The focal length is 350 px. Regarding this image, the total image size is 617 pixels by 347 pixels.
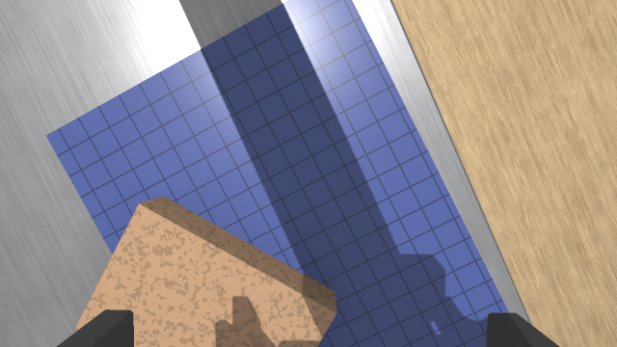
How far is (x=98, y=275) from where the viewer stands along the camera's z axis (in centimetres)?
23.7

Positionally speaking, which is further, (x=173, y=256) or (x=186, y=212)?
(x=186, y=212)

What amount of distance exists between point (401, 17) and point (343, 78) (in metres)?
0.964

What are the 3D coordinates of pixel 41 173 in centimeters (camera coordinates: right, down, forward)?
(-17.7, 0.0, 23.3)

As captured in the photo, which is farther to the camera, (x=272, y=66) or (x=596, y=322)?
(x=596, y=322)

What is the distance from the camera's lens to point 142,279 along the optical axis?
0.200 m

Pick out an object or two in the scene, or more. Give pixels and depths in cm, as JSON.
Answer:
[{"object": "box", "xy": [206, 286], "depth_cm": 19.9}]

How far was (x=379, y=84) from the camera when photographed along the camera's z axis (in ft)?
0.716

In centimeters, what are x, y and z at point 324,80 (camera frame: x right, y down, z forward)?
(1.0, -5.8, 21.9)

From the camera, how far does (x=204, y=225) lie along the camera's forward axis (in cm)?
21.8

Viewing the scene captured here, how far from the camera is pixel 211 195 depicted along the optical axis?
0.746 ft

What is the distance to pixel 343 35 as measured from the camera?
0.217m

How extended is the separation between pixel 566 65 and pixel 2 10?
1284mm

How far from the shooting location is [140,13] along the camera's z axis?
0.732ft

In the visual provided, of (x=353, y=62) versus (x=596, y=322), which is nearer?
(x=353, y=62)

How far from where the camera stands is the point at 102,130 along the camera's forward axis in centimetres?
22.7

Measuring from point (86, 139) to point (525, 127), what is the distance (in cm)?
116.4

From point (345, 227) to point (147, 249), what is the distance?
0.390ft
